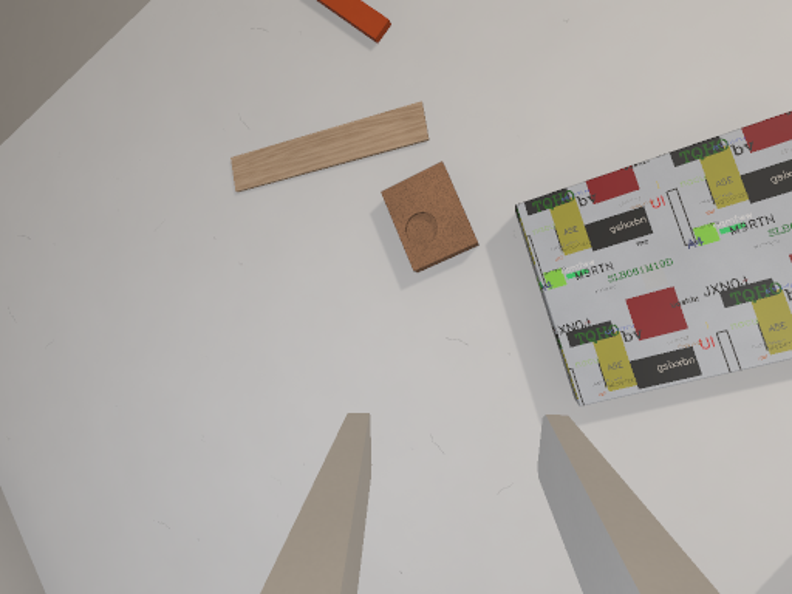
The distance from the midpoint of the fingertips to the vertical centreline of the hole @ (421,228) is 11.2 centimeters.
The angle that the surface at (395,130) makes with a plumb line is 90 degrees.
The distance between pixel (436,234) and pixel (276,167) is 17.1 centimeters.
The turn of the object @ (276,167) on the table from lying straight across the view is 10 degrees.
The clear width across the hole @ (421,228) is 2.7 centimeters.
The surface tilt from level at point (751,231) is 0 degrees.
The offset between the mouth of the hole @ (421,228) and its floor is 0.5 centimeters.
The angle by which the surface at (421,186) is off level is 0 degrees.
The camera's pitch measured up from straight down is 15 degrees.
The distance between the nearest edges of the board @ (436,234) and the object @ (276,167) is 2.8 centimeters.
